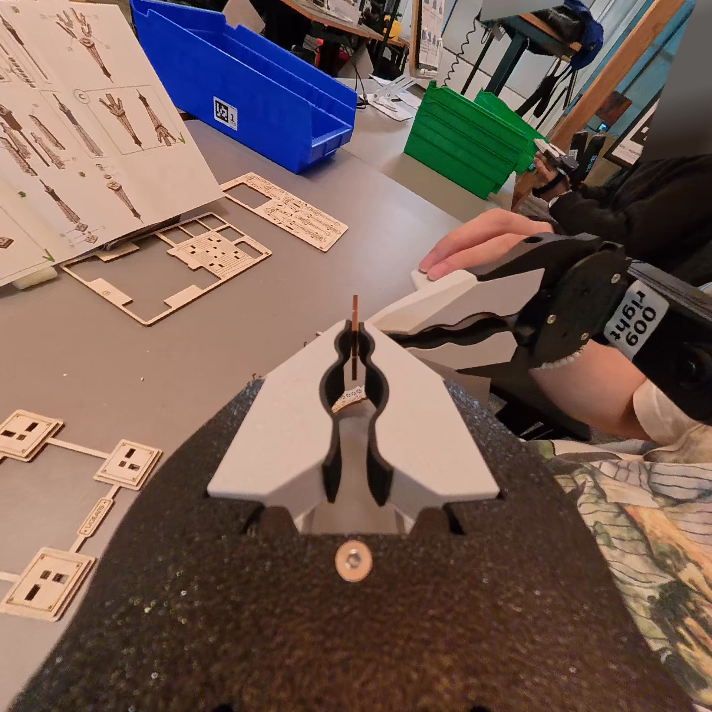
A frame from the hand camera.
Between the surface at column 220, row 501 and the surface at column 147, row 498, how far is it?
A straight line from the surface at column 147, row 498 to the surface at column 220, row 501 would be 0.016 metres long.
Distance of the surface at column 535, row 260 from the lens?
The surface at column 535, row 260 has a depth from the camera of 0.155 metres.
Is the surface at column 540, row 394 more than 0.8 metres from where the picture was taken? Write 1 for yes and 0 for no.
0
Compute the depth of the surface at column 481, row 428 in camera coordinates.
From where the picture was taken, the surface at column 481, row 428 is about 0.080 metres away.
